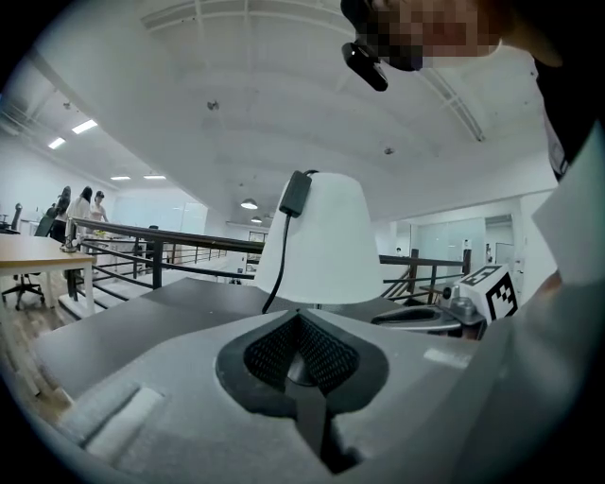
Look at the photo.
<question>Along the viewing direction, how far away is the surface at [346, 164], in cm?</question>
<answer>398.4</answer>
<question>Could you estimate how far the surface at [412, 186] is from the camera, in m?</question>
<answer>3.437</answer>
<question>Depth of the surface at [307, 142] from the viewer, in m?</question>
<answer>3.327</answer>
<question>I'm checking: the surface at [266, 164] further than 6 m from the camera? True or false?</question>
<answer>false</answer>
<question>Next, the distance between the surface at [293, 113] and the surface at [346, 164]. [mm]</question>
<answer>2195</answer>
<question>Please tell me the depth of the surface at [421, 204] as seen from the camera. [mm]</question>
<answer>3239</answer>
